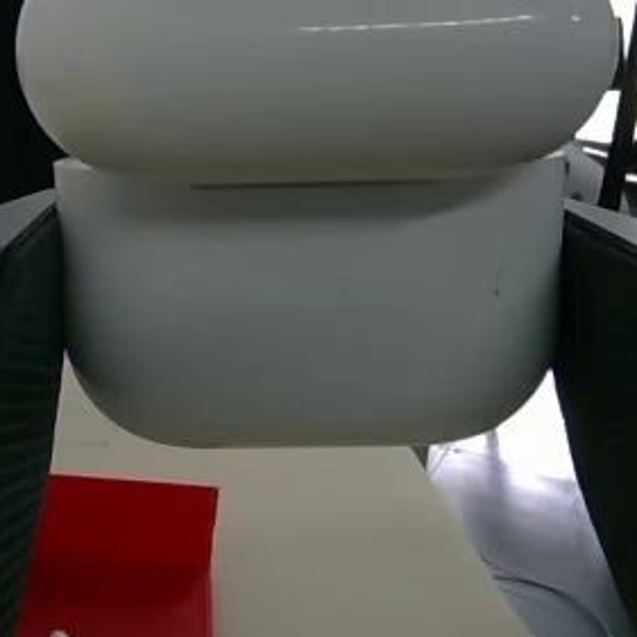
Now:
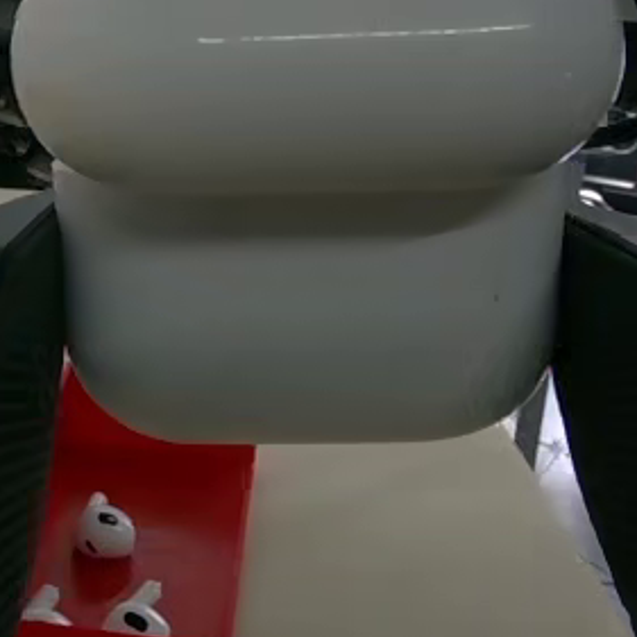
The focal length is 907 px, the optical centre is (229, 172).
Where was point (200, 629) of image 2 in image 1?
out of view
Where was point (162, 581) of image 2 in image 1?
out of view
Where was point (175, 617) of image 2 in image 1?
out of view
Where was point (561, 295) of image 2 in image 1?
on the gripper
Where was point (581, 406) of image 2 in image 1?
on the gripper
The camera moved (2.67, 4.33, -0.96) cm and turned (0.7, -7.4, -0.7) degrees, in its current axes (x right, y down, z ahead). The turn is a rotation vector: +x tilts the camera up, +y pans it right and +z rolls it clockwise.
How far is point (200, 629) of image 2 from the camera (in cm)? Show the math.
In image 1: out of view, so can't triangulate
Depth by eye ≈ 26.2 cm
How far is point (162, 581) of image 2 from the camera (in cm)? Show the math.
In image 1: out of view, so can't triangulate
Depth by eye ≈ 28.1 cm
